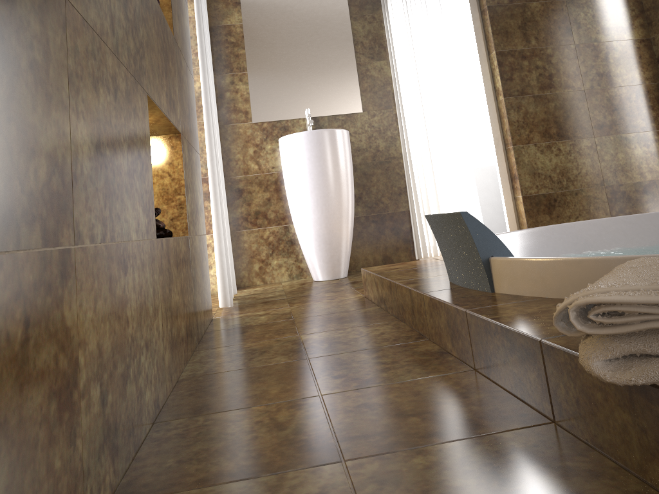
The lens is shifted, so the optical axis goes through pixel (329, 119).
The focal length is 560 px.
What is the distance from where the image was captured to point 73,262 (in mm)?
731

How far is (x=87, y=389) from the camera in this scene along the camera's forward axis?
74 centimetres

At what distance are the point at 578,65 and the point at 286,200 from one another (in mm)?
2398

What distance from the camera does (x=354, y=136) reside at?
386cm

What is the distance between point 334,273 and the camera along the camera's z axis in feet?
11.0

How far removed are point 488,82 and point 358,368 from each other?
319cm

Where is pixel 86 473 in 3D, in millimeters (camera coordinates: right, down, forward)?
(-308, 449, 704)

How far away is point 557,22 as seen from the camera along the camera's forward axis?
421cm

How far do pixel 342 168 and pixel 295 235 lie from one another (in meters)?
0.62

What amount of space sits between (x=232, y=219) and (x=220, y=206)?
1.06 metres

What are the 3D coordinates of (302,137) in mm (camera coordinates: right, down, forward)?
(-166, 115, 3381)

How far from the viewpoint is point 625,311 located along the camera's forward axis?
64 cm

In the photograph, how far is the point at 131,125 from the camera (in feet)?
3.82

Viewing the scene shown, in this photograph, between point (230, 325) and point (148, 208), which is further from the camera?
point (230, 325)

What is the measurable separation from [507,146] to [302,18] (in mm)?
1757

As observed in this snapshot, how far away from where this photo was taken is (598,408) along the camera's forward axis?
0.74m

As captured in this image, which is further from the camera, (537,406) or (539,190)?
(539,190)

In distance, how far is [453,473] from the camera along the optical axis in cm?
74

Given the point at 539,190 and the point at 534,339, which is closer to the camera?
the point at 534,339

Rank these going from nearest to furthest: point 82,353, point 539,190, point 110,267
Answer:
1. point 82,353
2. point 110,267
3. point 539,190

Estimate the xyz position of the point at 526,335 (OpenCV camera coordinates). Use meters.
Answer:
(0.33, 0.36, 0.93)

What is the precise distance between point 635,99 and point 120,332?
4.21 meters

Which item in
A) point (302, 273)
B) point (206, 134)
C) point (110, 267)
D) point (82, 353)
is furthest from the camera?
point (302, 273)
